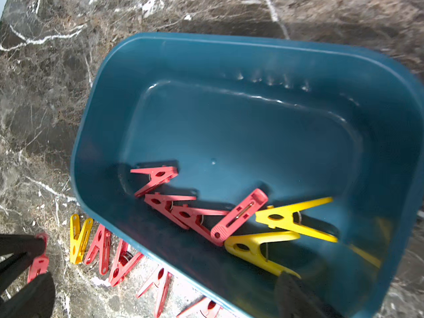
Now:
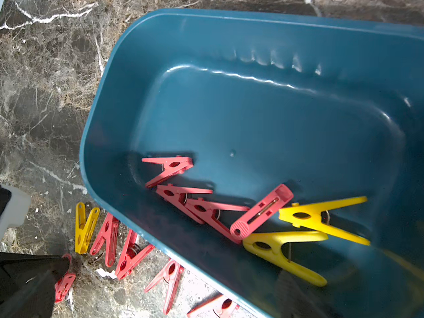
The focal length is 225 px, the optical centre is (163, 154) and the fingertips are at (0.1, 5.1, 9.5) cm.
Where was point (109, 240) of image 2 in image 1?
[102, 249]
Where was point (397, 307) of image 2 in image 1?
[358, 296]
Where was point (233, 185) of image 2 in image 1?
[215, 191]
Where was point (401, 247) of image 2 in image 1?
[364, 243]
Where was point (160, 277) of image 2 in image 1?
[151, 283]
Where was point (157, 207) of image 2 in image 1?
[146, 215]
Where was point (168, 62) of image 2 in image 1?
[151, 79]
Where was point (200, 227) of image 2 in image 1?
[185, 232]
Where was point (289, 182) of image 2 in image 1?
[263, 186]
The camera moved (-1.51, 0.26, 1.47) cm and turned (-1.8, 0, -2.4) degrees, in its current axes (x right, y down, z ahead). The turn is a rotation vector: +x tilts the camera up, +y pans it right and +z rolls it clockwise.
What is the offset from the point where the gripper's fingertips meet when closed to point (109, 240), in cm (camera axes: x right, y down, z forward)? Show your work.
In image 1: (102, 249)
Lens distortion: small
With the camera's turn undone = (102, 249) rotated by (1.8, 0, 2.4) degrees = (99, 238)
Shift in x = 99 - 109 = -10 px
Pixels from centre = 99 - 163 = -64 px
Depth = (focal length × move right - pixels from centre × move ahead) / shift = (225 × (-1.51) - (-64) × 1.47) / (-10) = (-339.75 - (-94.08)) / (-10) = -245.67 / (-10) = 24.6 cm
Right of the camera ≈ -5.9 cm
Down from the camera ≈ 8.7 cm
From the fingertips = (right, down, depth) - fingertips = (-5.9, 8.7, 24.6) - (0.1, 5.1, 9.5) = (-6.0, 3.6, 15.1) cm
Would the fingertips close on that exact spot? no
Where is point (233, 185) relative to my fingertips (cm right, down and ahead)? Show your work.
In image 1: (215, 191)
Lens distortion: small
With the camera's turn undone = (215, 191) rotated by (1.8, 0, 2.4) degrees = (213, 186)
Shift in x = 213 - 233 = -20 px
Pixels from centre = 213 - 163 = 50 px
Depth = (focal length × move right - pixels from centre × move ahead) / shift = (225 × (-1.51) - 50 × 1.47) / (-20) = (-339.75 - 73.5) / (-20) = -413.25 / (-20) = 20.7 cm
Right of the camera ≈ 6.5 cm
Down from the camera ≈ 2.6 cm
From the fingertips = (right, down, depth) - fingertips = (6.5, 2.6, 20.7) - (0.1, 5.1, 9.5) = (6.4, -2.5, 11.2) cm
Would the fingertips close on that exact spot? no
